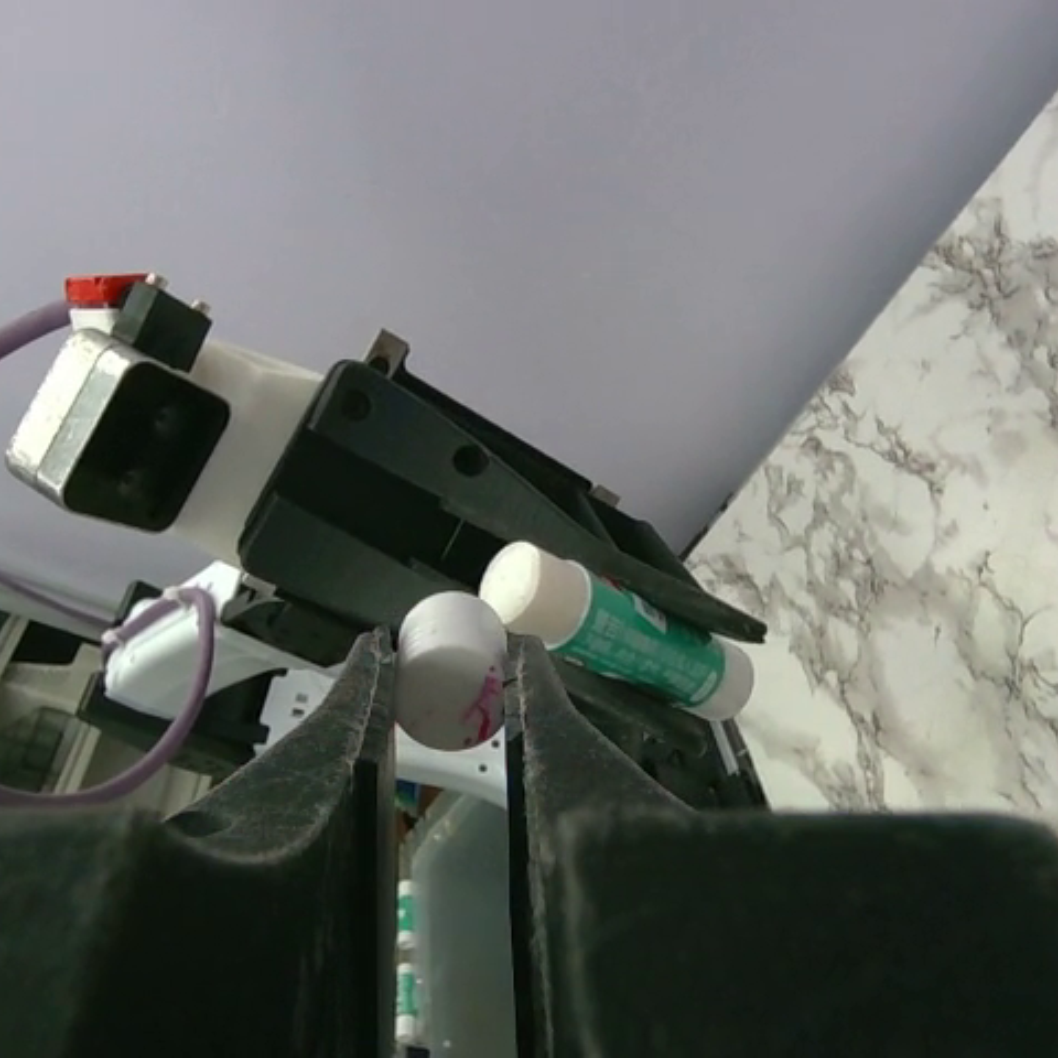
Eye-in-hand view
How wide is the glue stick at pixel (591, 622) from the gripper's point of view? 0.018 m
Range to the glue stick at pixel (591, 622)? 0.178 m
